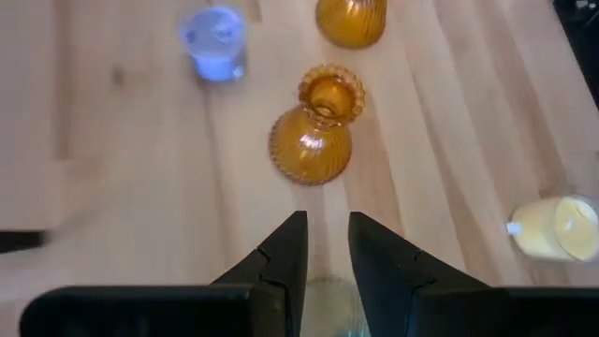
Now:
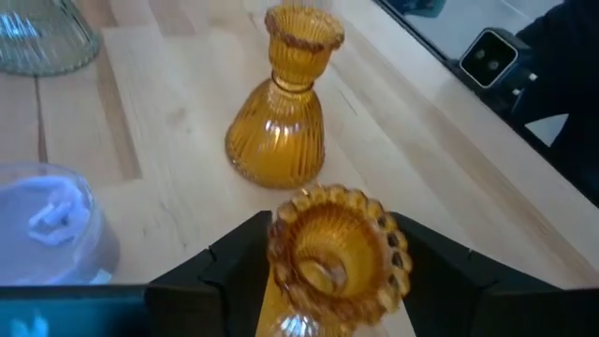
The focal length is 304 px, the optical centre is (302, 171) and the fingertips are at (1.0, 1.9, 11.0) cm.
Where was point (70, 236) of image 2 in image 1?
[231, 41]
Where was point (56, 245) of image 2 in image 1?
[225, 44]
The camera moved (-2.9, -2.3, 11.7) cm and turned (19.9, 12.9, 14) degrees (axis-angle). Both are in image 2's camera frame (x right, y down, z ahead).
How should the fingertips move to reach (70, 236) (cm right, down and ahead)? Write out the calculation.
In image 1: (231, 41)
Lens distortion: small
Corrected for the turn = (231, 41) rotated by (-19.9, -12.9, -14) degrees = (144, 176)
Parallax in x = 144 - 70 = 74 px
Pixels from centre = 144 - 302 = -158 px
Depth = (focal length · move right - pixels from centre · move ahead) / parallax = (304 · (-2.9) - (-158) · 11.7) / 74 = (-881.6 - (-1848.6)) / 74 = 967 / 74 = 13.1 cm
Right of the camera = (x - centre x) · depth / focal length = (70 - 302) · 13.1 / 304 = -10.0 cm
Down from the camera = (y - centre y) · depth / focal length = (236 - 171) · 13.1 / 304 = 2.8 cm
Offset = (right, down, depth) - fingertips = (-10.0, 2.8, 13.1) - (1.0, 1.9, 11.0) = (-11.0, 0.9, 2.1) cm
Would closing now pinch that exact spot? no
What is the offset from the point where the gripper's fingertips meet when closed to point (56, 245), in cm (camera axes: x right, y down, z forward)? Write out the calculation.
In image 1: (225, 44)
Lens distortion: small
Corrected for the turn = (225, 44) rotated by (-19.9, -12.9, -14) degrees = (138, 180)
Parallax in x = 138 - 56 = 82 px
Pixels from centre = 138 - 302 = -164 px
Depth = (focal length · move right - pixels from centre · move ahead) / parallax = (304 · (-2.9) - (-164) · 11.7) / 82 = (-881.6 - (-1918.8)) / 82 = 1037.2 / 82 = 12.6 cm
Right of the camera = (x - centre x) · depth / focal length = (56 - 302) · 12.6 / 304 = -10.2 cm
Down from the camera = (y - centre y) · depth / focal length = (245 - 171) · 12.6 / 304 = 3.1 cm
Offset = (right, down, depth) - fingertips = (-10.2, 3.1, 12.6) - (1.0, 1.9, 11.0) = (-11.2, 1.2, 1.6) cm
Would closing now pinch that exact spot? no
